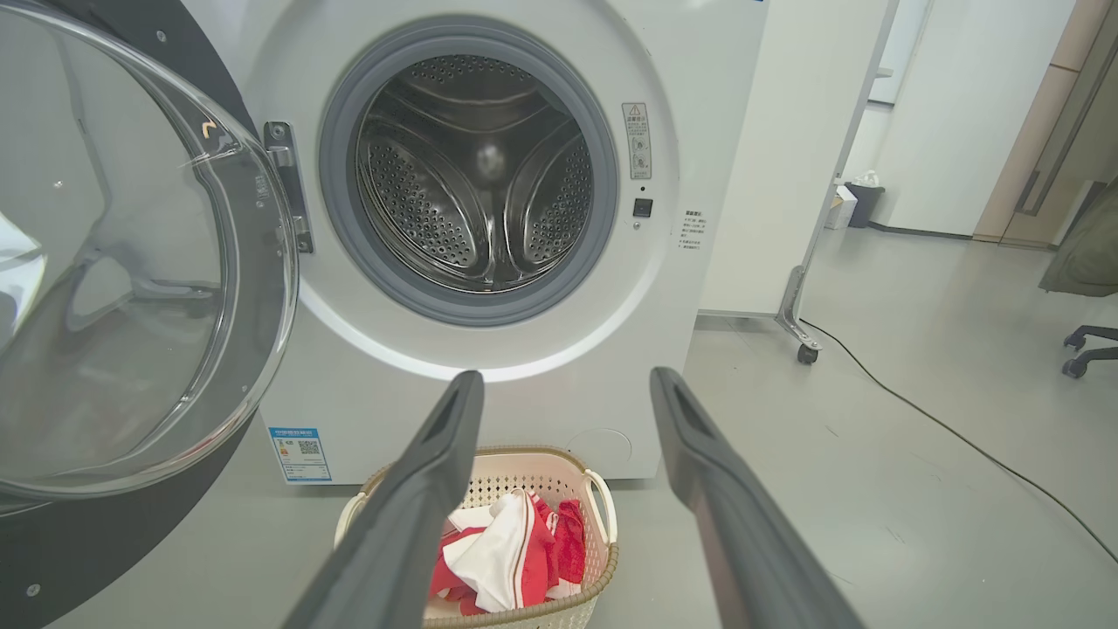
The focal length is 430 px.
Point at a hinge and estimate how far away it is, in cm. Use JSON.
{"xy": [277, 129], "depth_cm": 40.6}
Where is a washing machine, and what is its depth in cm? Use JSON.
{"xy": [316, 189], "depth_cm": 44.1}
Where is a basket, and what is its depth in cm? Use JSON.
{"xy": [537, 468], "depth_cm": 54.3}
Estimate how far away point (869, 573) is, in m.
0.575
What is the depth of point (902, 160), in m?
2.598
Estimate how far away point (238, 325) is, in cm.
34.7
